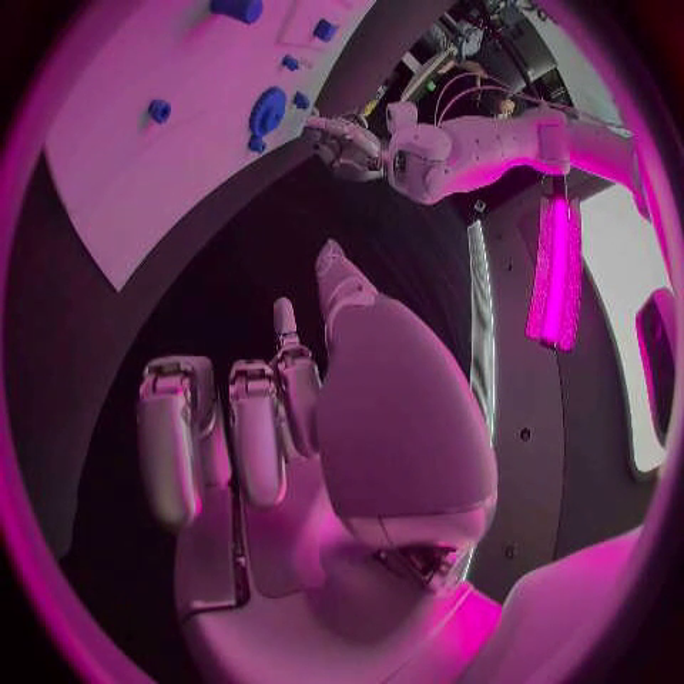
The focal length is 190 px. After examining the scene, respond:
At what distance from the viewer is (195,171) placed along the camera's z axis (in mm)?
159

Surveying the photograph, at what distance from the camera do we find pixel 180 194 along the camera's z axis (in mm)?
159

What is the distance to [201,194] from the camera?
19.7 cm

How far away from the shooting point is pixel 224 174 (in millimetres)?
213

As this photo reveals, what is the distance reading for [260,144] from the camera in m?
0.213

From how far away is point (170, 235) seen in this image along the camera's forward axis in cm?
19.5

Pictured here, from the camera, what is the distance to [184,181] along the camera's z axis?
0.152m
